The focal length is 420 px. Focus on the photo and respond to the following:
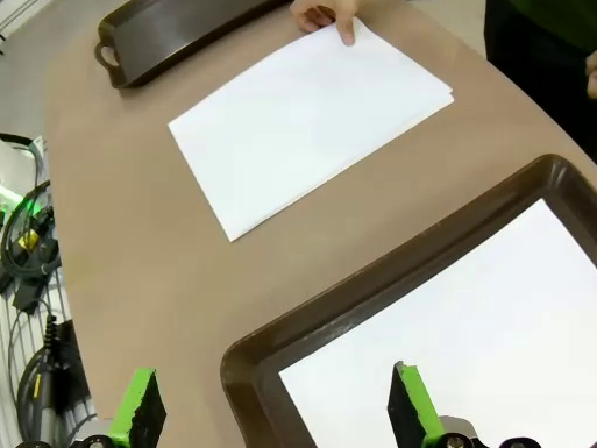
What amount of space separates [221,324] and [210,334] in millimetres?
16

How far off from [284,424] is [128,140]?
433mm

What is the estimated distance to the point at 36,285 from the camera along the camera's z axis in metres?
0.657

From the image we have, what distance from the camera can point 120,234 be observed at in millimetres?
482

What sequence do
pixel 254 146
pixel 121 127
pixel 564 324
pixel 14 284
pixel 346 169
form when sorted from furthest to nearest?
1. pixel 14 284
2. pixel 121 127
3. pixel 254 146
4. pixel 346 169
5. pixel 564 324

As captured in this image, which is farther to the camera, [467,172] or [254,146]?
[254,146]

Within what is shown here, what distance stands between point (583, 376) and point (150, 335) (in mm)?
422

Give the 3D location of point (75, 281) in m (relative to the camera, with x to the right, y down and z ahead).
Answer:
(-0.280, 0.069, 0.472)

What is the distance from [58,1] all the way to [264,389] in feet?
14.447

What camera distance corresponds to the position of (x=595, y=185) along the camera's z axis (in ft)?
1.159

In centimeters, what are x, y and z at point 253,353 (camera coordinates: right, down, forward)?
(-4.0, 11.4, 35.7)

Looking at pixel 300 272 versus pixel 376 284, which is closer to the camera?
pixel 376 284

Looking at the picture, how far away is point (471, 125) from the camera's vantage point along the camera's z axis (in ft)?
1.389

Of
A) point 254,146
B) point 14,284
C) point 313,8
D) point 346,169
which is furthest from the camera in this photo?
point 14,284

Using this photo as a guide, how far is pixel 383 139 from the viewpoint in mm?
443

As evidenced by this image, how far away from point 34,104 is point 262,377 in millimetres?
2917

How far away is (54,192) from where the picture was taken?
0.558 metres

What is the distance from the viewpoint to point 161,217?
1.562 ft

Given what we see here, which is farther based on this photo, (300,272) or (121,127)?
(121,127)

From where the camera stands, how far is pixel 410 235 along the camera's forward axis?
0.388 metres

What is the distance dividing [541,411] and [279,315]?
0.798ft

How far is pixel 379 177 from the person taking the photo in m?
0.424

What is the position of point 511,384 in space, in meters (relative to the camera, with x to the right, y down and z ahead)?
(0.179, 0.130, 0.300)
